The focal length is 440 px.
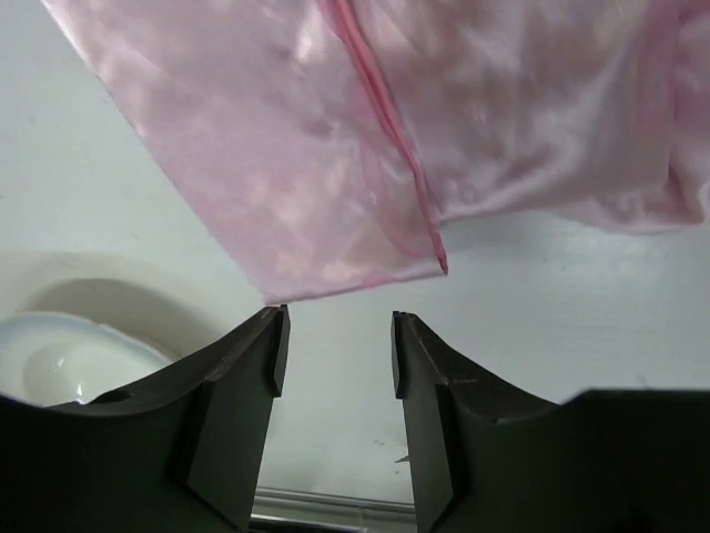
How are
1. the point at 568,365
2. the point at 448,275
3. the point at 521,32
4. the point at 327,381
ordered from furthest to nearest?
the point at 327,381 > the point at 568,365 > the point at 448,275 > the point at 521,32

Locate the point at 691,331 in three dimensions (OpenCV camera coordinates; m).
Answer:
(0.191, 0.035, 0.244)

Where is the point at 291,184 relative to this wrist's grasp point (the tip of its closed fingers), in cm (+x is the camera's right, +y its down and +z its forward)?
(-2.8, -6.3, 8.6)

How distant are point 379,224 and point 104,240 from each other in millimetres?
181

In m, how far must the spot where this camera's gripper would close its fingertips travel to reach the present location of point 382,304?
0.121

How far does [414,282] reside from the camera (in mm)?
256

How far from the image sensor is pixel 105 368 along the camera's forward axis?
0.349 meters

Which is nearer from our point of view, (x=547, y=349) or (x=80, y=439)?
(x=80, y=439)

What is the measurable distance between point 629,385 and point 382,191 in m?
0.207

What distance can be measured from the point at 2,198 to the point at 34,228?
2.5 centimetres

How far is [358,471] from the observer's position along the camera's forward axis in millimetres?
377

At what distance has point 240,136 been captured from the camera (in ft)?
0.732

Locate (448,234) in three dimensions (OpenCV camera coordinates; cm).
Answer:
(5.1, -2.0, 23.9)

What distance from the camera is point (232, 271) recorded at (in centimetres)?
27.6

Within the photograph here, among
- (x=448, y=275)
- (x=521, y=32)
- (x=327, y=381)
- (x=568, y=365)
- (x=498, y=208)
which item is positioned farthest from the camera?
(x=327, y=381)

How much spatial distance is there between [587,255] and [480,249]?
5.6 centimetres

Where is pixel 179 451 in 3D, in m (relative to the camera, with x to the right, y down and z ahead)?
(-0.028, 0.029, 0.068)

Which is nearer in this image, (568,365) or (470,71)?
(470,71)

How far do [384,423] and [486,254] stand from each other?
0.167 meters

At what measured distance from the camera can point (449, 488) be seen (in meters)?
0.067

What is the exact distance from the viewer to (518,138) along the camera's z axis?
0.680ft

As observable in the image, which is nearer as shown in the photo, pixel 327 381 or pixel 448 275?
pixel 448 275

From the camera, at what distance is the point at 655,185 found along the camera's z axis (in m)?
0.204

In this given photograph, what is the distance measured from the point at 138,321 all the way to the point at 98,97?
15.7cm

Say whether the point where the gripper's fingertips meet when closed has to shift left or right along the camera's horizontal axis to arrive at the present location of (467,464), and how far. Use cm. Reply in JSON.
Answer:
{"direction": "right", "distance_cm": 2.2}

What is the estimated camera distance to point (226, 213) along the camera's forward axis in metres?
0.249

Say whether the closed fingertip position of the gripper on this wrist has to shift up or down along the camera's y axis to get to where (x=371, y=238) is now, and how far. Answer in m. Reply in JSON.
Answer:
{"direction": "up", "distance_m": 0.035}
